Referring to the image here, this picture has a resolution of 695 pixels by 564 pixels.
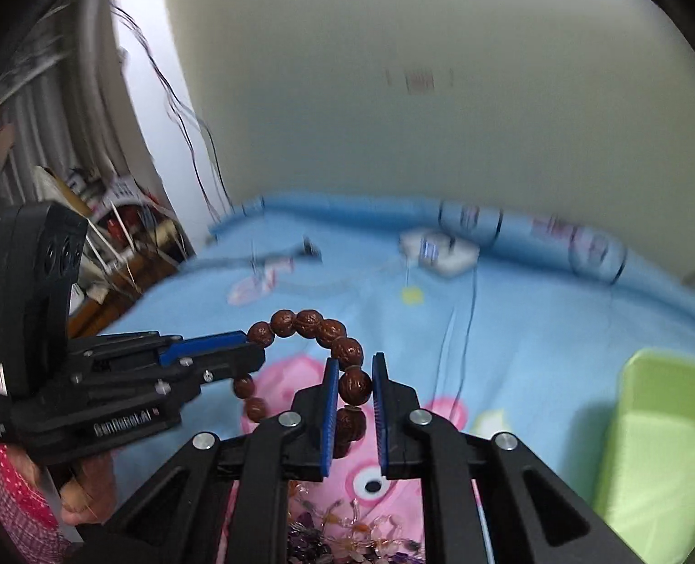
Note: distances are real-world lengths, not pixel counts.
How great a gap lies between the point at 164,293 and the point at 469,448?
0.518 m

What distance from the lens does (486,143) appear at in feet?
0.822

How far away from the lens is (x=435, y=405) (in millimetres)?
184

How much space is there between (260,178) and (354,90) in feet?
1.008

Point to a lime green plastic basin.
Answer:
(661, 441)

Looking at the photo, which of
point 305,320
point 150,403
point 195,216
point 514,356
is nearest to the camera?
point 150,403

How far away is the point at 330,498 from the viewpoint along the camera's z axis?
0.479ft

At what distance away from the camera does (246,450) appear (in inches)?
2.34

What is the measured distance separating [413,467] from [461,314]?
0.208 meters

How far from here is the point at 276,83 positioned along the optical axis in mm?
356

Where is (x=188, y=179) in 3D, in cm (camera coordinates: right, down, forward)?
(-39.3, -25.8, 57.9)

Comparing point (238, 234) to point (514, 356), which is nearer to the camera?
point (514, 356)

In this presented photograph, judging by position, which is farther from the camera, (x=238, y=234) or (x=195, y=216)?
(x=195, y=216)

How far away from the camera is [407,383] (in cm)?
20.5

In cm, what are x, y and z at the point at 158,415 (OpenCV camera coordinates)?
(-7.4, 5.0, 8.0)

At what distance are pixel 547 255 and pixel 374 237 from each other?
228 mm

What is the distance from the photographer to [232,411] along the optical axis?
0.217 metres

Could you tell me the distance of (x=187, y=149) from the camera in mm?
550
